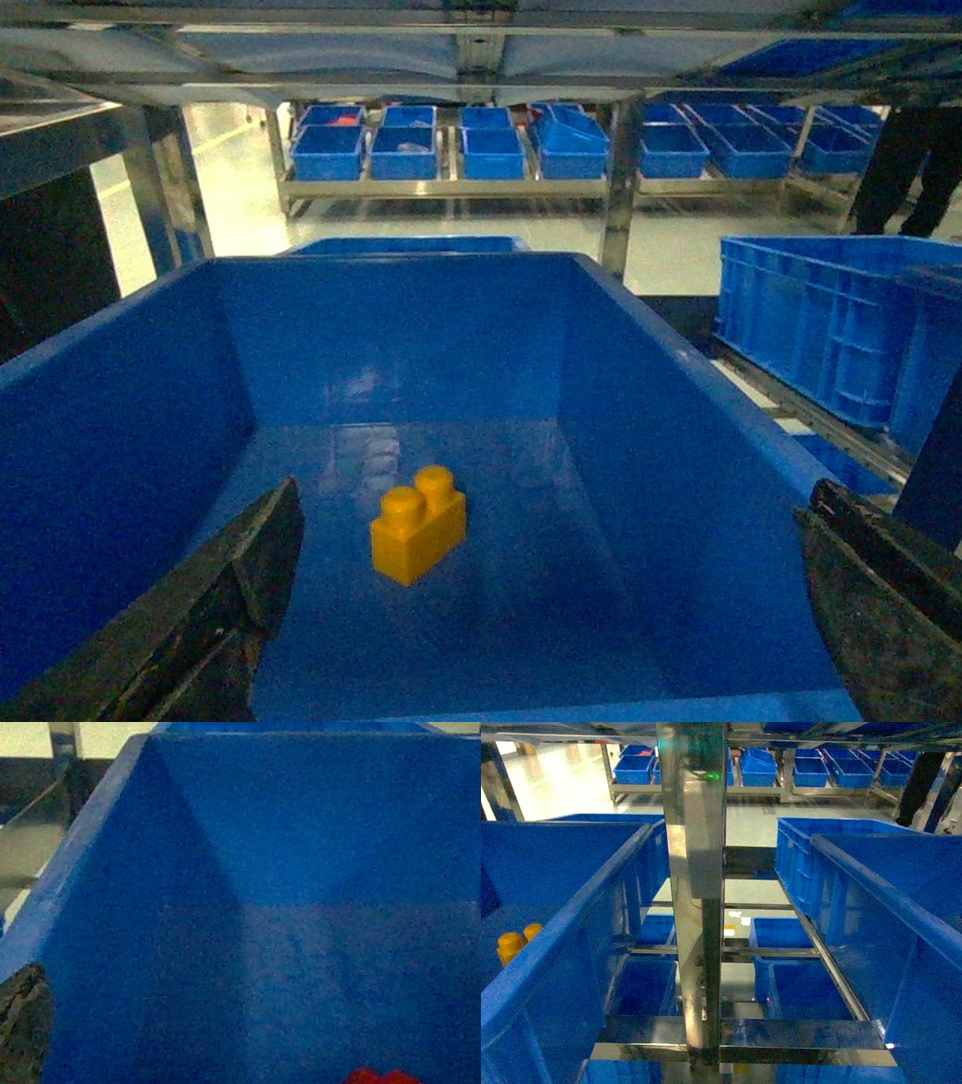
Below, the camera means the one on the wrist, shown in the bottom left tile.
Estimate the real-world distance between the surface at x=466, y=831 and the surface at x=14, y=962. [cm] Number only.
48.1
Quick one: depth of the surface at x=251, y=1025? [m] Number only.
0.472
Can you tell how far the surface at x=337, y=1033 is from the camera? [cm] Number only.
46.4
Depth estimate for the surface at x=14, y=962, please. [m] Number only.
0.226
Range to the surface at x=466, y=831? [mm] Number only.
599
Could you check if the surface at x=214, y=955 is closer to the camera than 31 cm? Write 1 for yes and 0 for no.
0
